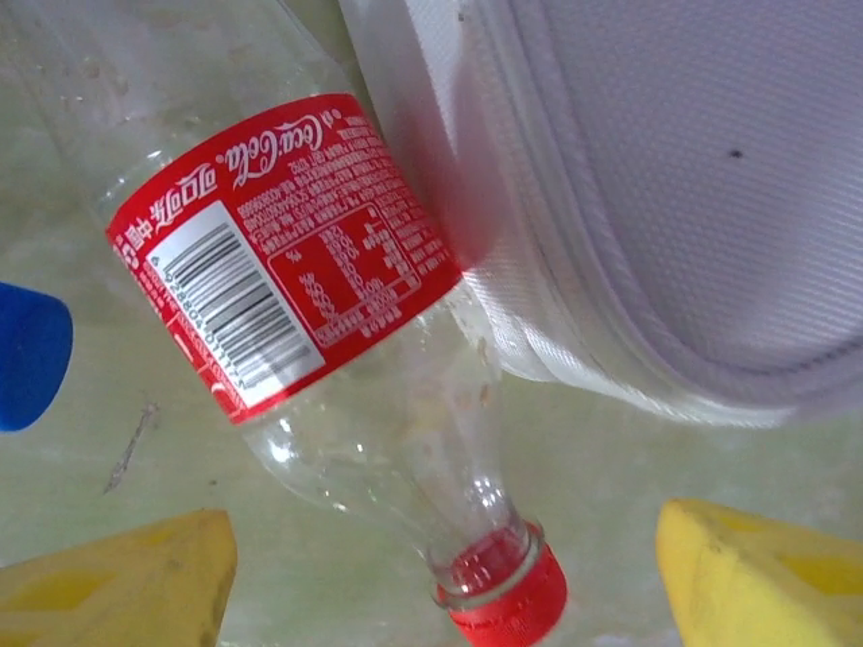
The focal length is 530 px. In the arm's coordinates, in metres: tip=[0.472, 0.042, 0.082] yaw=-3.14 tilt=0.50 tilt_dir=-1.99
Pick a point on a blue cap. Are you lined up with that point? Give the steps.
Blue cap: at (34, 320)
Going straight down, the gripper lands at: (424, 496)
Gap right in the image ≈ -0.079 m
Gap up in the image ≈ 0.039 m
Image right, in the arm's axes = (cos(yaw), sin(yaw)) = (cos(-3.14), sin(-3.14)) = (-1.000, -0.002)
Image up, in the arm's axes = (-sin(yaw), cos(yaw)) = (0.002, -1.000)
Move = gap right · image right + gap up · image up = -0.079 · (-1.000, -0.002) + 0.039 · (0.002, -1.000) = (0.079, -0.039) m
Target = tip + move = (0.472, 0.042) + (0.079, -0.039) = (0.551, 0.003) m
Distance to move = √(0.079² + (-0.039)²) = 0.088 m
Lined up (within 0.02 m)? 0.088 ≥ 0.02, so no
